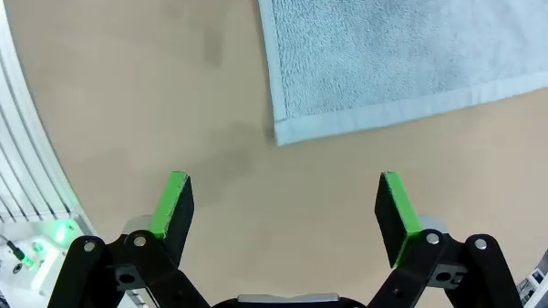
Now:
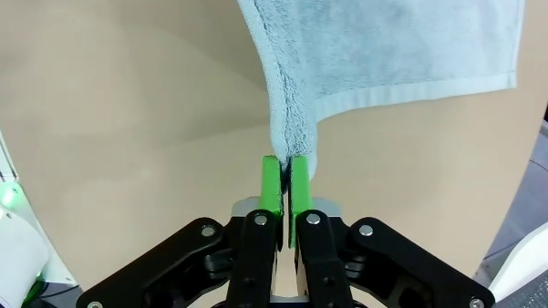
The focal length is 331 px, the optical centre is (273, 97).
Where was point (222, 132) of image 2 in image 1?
[343, 148]
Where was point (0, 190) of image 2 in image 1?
[52, 228]
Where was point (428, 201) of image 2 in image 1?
[517, 191]
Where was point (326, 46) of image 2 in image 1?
[447, 46]
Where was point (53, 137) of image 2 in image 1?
[139, 175]
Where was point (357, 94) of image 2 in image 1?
[471, 92]
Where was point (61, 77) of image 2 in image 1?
[149, 104]
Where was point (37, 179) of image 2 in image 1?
[117, 223]
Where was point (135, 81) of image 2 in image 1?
[247, 101]
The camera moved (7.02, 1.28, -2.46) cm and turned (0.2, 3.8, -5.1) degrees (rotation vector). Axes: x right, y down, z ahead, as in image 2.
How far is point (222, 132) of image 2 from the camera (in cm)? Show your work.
Match in image 1: (343, 148)
Lens distortion: small
Without the rotation = (343, 148) rotated by (-0.2, -3.8, 5.1) degrees = (316, 154)
Disparity in x = 316 − 222 = 94 px
Pixels from centre = 316 − 273 = 43 px
Depth = (focal length × move right − pixels from centre × move ahead) ÷ disparity = (331 × 7.02 − 43 × (-2.46)) ÷ 94 = (2323.62 − (-105.78)) ÷ 94 = 2429.4 ÷ 94 = 25.8 cm
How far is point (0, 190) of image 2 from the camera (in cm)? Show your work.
Match in image 1: (52, 228)
Lens distortion: too large to triangulate
Estimated depth ≈ 36.9 cm
